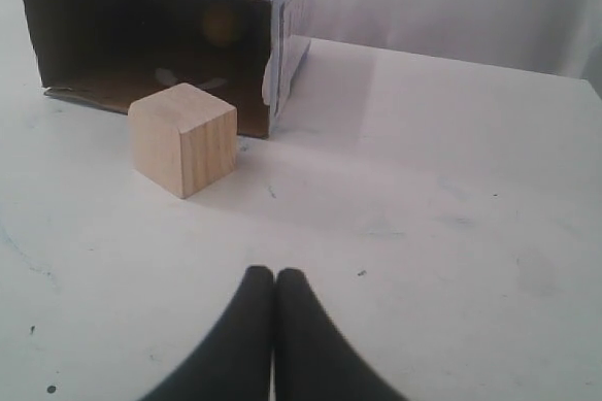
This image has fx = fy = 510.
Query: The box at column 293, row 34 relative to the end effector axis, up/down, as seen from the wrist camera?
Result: That's 0.023 m up, gripper frame.
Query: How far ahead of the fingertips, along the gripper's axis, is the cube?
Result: 0.250 m forward.
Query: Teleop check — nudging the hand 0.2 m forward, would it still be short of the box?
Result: Yes
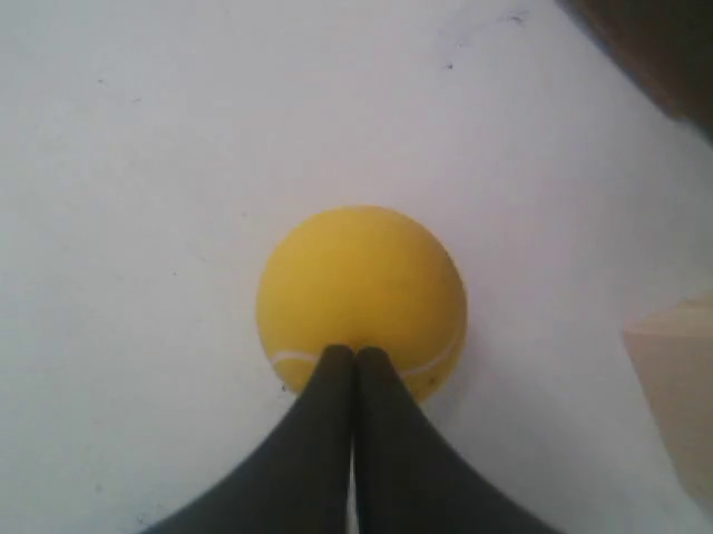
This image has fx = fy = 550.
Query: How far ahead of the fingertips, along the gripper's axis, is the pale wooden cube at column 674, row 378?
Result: 0.049 m forward.
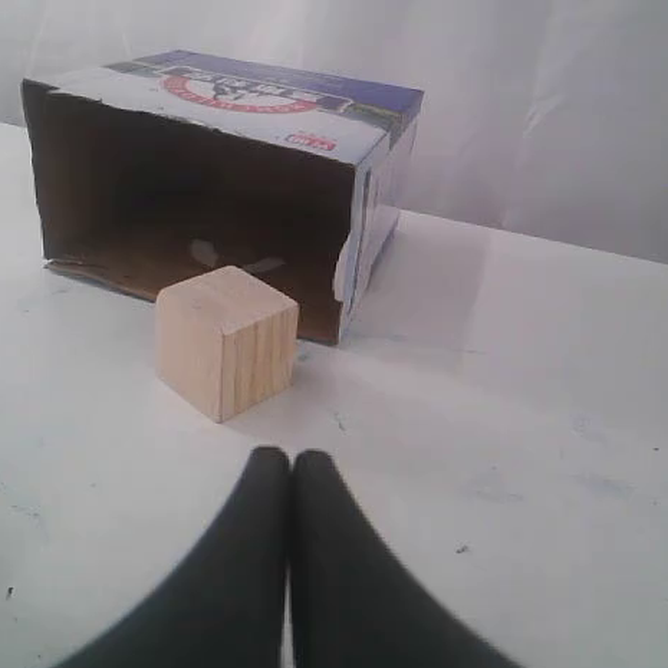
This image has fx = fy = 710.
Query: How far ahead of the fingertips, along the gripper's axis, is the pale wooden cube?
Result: 0.250 m forward.
